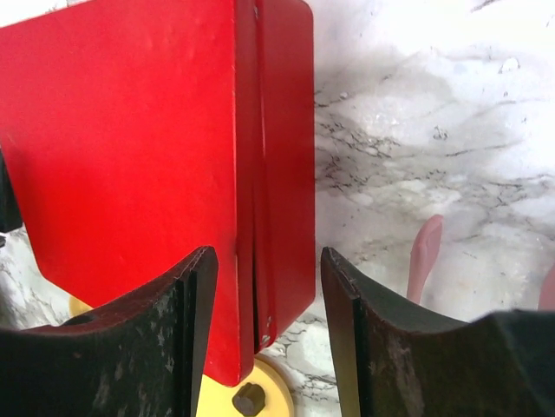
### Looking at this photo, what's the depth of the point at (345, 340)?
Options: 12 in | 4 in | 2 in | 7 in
4 in

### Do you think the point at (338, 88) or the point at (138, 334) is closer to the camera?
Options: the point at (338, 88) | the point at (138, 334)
the point at (138, 334)

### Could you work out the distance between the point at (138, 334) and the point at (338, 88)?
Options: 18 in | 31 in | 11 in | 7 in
7 in

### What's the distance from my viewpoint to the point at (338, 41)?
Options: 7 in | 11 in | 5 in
7 in

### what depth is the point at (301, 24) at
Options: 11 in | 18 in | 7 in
7 in

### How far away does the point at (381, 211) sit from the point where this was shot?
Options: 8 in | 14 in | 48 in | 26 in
8 in

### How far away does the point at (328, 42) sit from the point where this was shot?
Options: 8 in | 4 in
8 in

